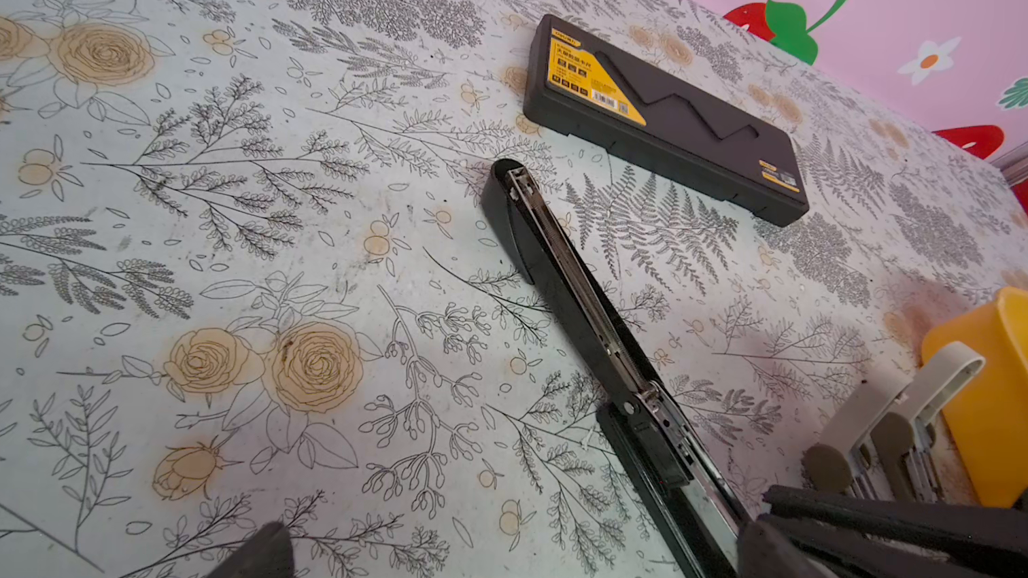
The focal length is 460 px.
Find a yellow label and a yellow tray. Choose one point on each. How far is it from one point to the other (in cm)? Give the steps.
Yellow label: pixel (576, 71), depth: about 32.8 cm
Yellow tray: pixel (1002, 417), depth: about 32.0 cm
Gap across the image: about 37.7 cm
Depth gap = 32.8 - 32.0 = 0.8 cm
Distance = sqrt(gap across the image^2 + depth gap^2) = sqrt(37.7^2 + 0.8^2) = 37.7 cm
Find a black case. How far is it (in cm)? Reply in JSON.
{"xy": [703, 142], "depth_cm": 35.5}
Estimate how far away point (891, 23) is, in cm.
56.9
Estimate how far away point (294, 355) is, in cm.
20.0
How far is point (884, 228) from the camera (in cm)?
46.5
